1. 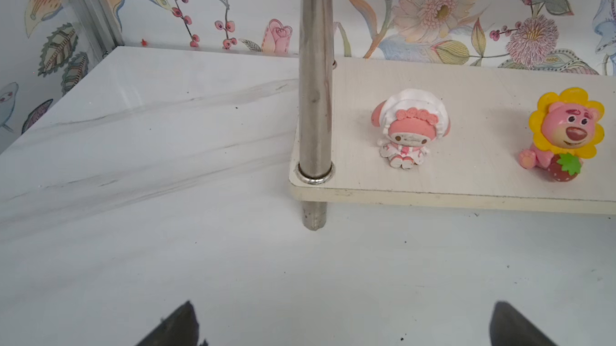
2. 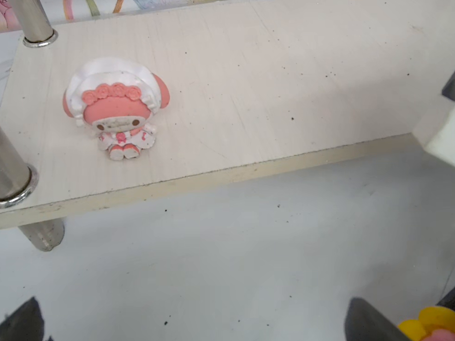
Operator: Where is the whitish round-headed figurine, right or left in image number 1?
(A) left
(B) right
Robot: B
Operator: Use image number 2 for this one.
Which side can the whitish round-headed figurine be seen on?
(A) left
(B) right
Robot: A
